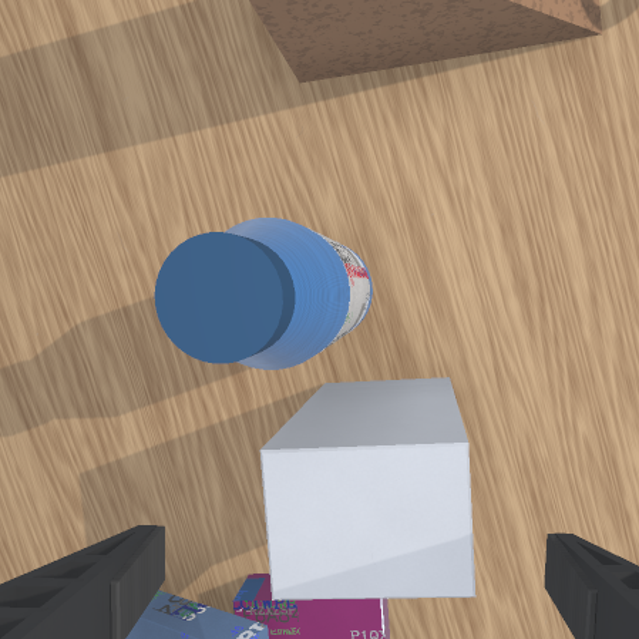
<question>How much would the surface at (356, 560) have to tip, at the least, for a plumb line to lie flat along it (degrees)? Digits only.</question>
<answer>90</answer>
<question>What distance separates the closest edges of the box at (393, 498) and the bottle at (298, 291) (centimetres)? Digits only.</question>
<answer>2.1</answer>
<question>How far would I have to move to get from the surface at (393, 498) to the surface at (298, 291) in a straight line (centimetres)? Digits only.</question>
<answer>6.4</answer>
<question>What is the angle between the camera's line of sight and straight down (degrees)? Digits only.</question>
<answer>11</answer>
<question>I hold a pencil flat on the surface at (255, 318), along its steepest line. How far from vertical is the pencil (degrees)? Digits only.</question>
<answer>90</answer>
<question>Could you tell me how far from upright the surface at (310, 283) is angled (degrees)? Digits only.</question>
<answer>19</answer>
